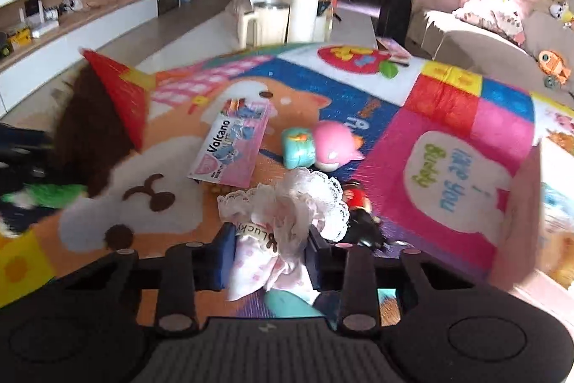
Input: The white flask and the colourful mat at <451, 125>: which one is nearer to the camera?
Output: The colourful mat
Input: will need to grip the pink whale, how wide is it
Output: Approximately 1.4 inches
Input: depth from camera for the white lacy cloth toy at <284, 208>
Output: Approximately 5.2 inches
